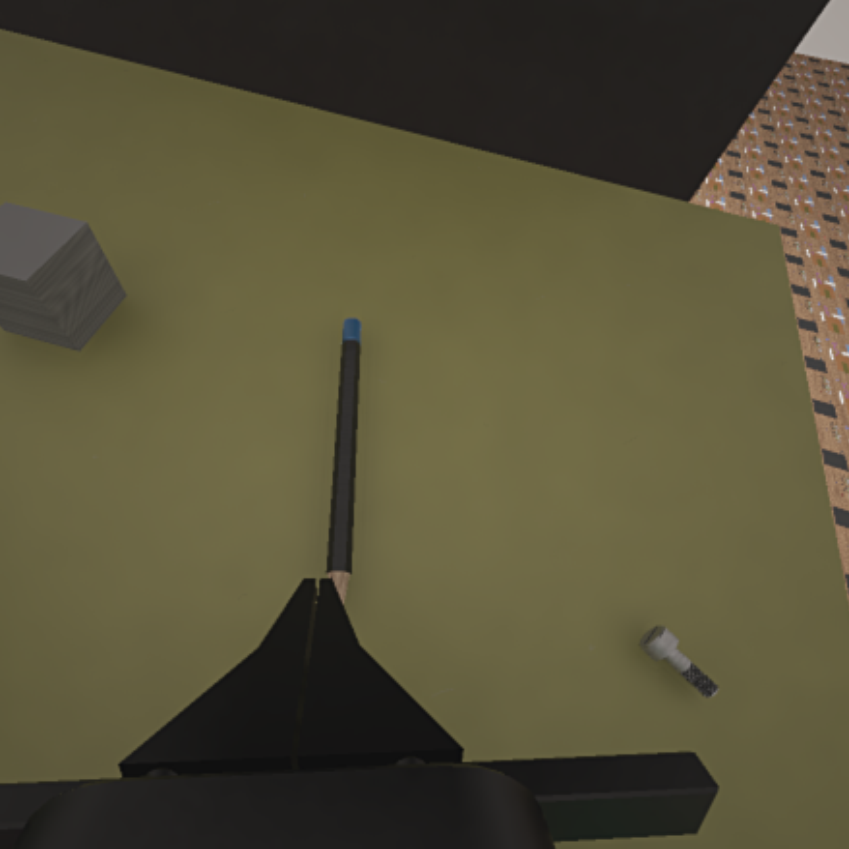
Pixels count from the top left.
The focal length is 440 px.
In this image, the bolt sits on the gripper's right.
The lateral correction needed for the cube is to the left.
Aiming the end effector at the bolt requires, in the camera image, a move down.
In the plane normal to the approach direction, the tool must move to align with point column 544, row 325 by 4.5 inches right and 1.8 inches up.
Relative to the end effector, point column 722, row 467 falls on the right.
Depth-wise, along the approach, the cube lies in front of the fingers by 4.2 inches.
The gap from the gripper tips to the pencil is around 2.9 inches.
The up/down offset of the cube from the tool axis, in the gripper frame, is 2.9 inches up.
